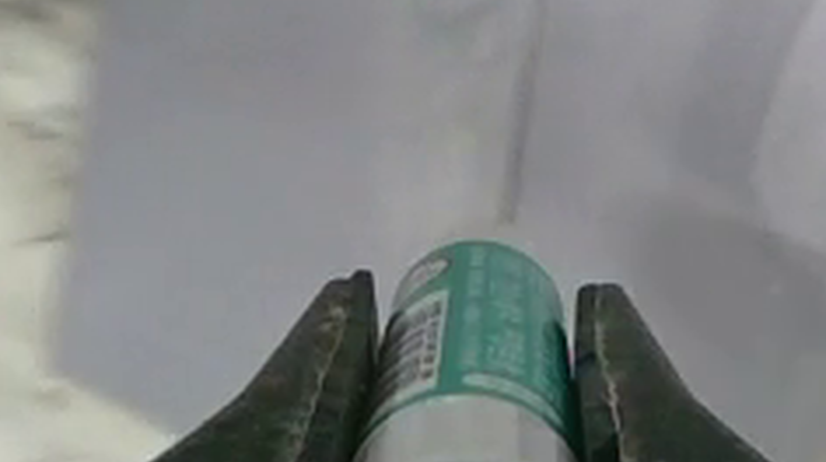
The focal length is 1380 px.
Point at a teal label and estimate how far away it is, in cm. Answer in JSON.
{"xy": [474, 327], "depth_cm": 12.4}
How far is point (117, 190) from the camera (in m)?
0.255
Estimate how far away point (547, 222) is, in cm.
21.8
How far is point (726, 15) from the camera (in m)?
0.200
